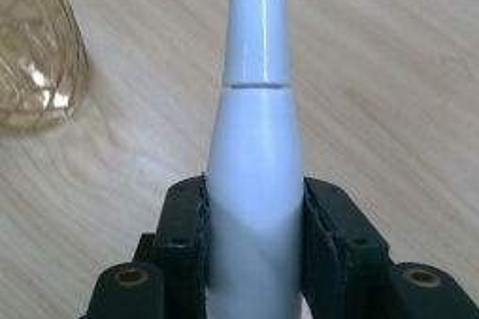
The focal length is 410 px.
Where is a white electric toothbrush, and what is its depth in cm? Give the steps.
Pixel: (255, 180)
Edges: (208, 184), (302, 185)
Span in pixels = √((302 - 208)² + (185 - 184)²) = 94 px
Physical span ≈ 2.1 cm
Distance = focal length · physical span / span in pixels = 410 · 2.1 / 94 = 9.2 cm
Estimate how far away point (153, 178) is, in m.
0.203
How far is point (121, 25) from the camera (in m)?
0.226
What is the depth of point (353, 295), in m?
0.074
